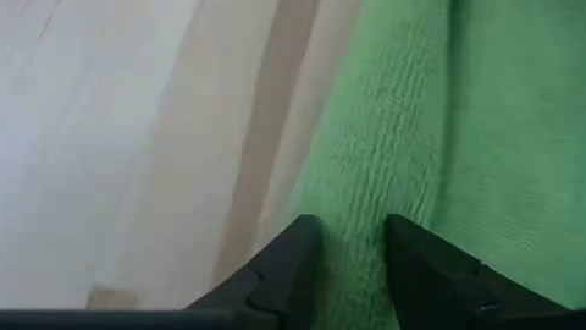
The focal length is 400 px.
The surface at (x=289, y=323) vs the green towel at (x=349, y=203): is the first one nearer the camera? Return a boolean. True
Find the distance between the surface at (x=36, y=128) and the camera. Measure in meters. Roughly 0.141 m.
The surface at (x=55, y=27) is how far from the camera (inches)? It's about 5.9 in away.
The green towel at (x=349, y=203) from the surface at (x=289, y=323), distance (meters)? About 0.050 m.
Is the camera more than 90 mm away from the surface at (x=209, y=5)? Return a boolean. True
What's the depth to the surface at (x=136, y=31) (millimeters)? I'd say 152 mm.
